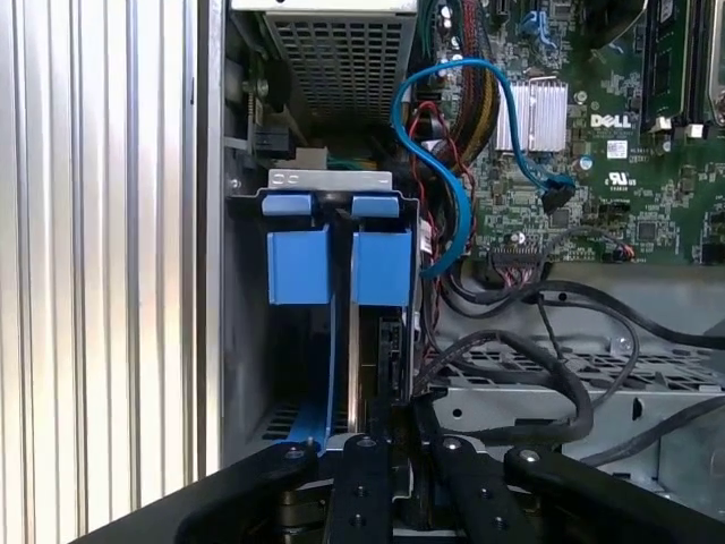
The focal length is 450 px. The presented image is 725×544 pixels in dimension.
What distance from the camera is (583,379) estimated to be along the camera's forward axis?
24.2 centimetres

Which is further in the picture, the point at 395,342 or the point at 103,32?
the point at 103,32

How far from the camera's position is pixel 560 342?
31.3cm

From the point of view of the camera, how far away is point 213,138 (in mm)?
149

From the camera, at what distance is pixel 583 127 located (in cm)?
29.0

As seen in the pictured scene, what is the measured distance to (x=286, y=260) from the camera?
0.530 feet

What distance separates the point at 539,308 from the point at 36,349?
350mm

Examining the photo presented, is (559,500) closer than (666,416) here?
Yes

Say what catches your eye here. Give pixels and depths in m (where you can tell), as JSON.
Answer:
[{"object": "disk", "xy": [378, 268], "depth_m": 0.162}, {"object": "blue cable", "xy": [461, 227]}]

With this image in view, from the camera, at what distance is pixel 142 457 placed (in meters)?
0.317

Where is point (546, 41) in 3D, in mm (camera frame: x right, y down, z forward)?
(119, -152, 286)

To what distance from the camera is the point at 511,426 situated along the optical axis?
0.221 m

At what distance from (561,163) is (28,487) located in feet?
1.417

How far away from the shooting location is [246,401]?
0.656 feet

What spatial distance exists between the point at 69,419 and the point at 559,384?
0.323 m

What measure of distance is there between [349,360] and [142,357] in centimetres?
20.9

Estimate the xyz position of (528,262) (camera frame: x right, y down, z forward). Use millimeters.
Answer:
(110, -10, 294)

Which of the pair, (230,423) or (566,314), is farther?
(566,314)
